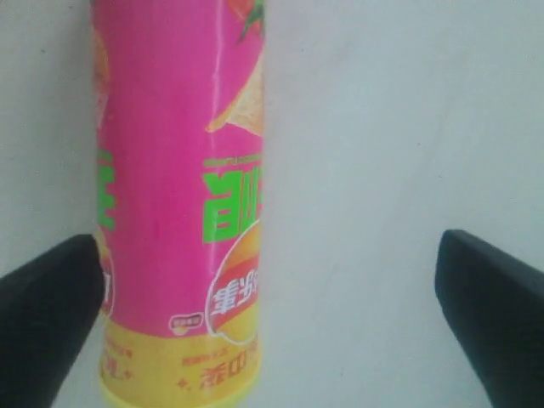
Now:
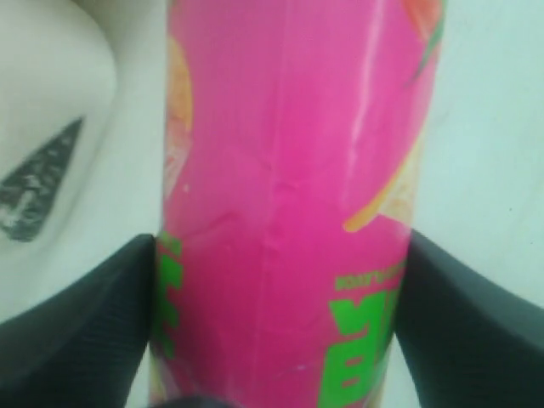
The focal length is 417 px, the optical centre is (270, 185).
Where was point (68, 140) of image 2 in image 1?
out of view
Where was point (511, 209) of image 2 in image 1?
[419, 146]
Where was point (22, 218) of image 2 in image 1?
out of view
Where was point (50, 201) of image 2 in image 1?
out of view
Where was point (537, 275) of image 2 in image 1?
[446, 212]
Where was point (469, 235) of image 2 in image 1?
[379, 177]
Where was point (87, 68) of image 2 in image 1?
out of view
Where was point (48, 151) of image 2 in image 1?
out of view
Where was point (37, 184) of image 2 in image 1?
out of view
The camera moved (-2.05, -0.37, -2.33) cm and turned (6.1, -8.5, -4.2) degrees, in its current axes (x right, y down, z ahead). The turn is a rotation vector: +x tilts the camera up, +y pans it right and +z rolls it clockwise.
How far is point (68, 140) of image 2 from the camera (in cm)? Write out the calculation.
In image 1: out of view, so can't triangulate
Estimated depth ≈ 20.6 cm
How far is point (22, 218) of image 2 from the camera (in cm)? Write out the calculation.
In image 1: out of view, so can't triangulate
Estimated depth ≈ 20.1 cm
